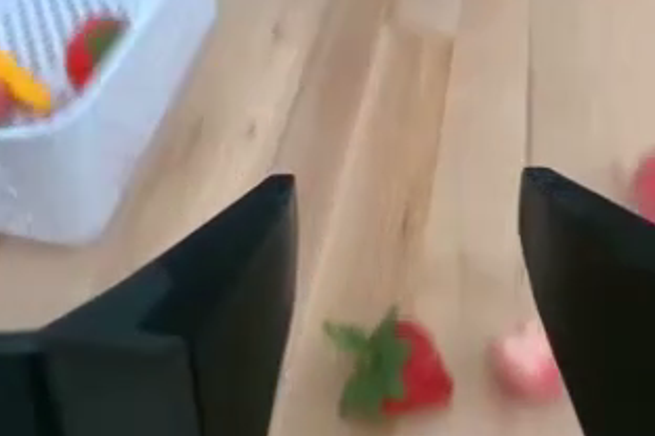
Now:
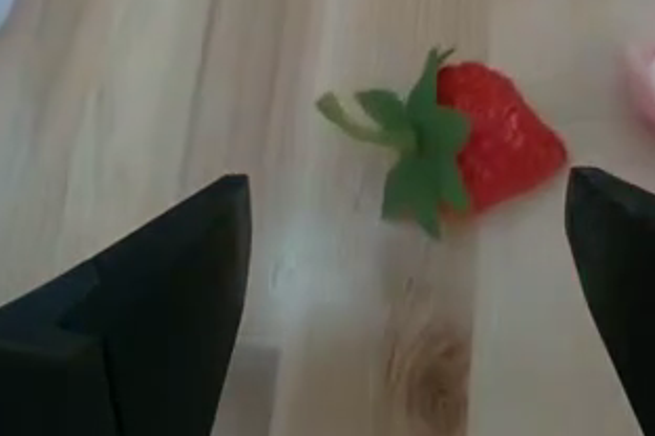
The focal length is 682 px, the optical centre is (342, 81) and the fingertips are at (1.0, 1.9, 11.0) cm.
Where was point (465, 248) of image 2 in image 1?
out of view
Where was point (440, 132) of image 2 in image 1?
[392, 353]
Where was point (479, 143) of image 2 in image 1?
[412, 365]
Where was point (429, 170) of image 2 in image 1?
[379, 378]
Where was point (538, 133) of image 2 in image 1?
[443, 369]
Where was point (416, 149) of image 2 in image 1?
[371, 366]
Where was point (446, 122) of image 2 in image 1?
[396, 347]
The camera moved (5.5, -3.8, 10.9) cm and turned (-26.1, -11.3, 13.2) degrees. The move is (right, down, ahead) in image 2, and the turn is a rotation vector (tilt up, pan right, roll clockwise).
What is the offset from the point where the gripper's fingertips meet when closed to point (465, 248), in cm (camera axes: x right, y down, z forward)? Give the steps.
In image 1: out of view, so can't triangulate
Estimated depth ~ 15.6 cm
Right of the camera = (x - centre x) * depth / focal length = (465 - 342) * 15.6 / 682 = 2.8 cm
Down from the camera = (y - centre y) * depth / focal length = (248 - 81) * 15.6 / 682 = 3.8 cm
From the fingertips = (right, down, depth) - fingertips = (2.8, 3.8, 15.6) - (1.0, 1.9, 11.0) = (1.8, 1.9, 4.6) cm
Between the fingers? no
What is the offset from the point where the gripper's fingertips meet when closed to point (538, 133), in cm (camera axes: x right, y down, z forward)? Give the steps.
In image 1: (443, 369)
Lens distortion: small
Corrected for the turn = (443, 369) rotated by (26.1, 11.3, -13.2) degrees = (602, 6)
Disparity in y = 6 - 133 = -127 px
Pixels from centre = 6 - 81 = -75 px
Depth = (focal length * move down - pixels from centre * move ahead) / disparity = (682 * (-3.8) - (-75) * 10.9) / (-127) = (-2591.6 - (-817.5)) / (-127) = -1774.1 / (-127) = 14.0 cm
Right of the camera = (x - centre x) * depth / focal length = (538 - 342) * 14.0 / 682 = 4.0 cm
Down from the camera = (y - centre y) * depth / focal length = (133 - 81) * 14.0 / 682 = 1.1 cm
From the fingertips = (right, down, depth) - fingertips = (4.0, 1.1, 14.0) - (1.0, 1.9, 11.0) = (3.0, -0.8, 3.0) cm
Between the fingers? no
